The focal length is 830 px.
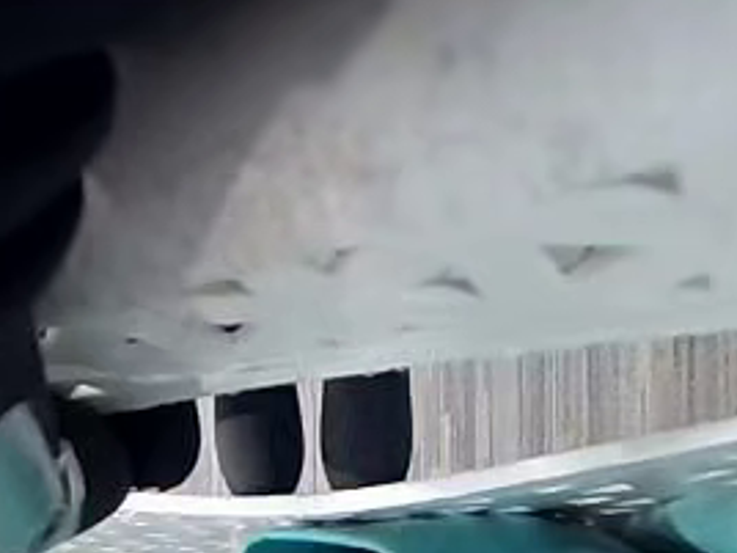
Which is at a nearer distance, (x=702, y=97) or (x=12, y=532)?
(x=702, y=97)

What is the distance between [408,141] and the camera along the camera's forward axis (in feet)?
0.210

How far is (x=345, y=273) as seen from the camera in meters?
0.077

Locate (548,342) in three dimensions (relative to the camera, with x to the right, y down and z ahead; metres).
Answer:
(0.019, 0.007, 0.087)

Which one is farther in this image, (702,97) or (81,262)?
(81,262)

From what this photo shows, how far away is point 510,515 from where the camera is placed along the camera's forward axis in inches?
5.80

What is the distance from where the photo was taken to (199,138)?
0.069m

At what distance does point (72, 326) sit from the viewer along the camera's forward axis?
0.088 meters

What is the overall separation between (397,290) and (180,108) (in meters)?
0.026

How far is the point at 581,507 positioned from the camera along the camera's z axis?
0.149 m

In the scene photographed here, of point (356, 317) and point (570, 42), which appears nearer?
point (570, 42)

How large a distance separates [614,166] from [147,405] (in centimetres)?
7.4

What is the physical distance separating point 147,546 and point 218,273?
14.7 centimetres

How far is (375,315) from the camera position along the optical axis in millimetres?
83

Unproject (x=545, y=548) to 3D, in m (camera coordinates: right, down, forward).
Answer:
(0.030, 0.046, 0.141)

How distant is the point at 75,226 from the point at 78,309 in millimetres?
16

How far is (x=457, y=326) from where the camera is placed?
0.084 metres

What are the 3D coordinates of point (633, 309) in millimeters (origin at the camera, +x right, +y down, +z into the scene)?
(25, 3, 80)

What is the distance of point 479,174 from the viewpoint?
64 millimetres

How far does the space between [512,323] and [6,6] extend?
5.4 cm

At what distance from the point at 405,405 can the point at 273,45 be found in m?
0.099
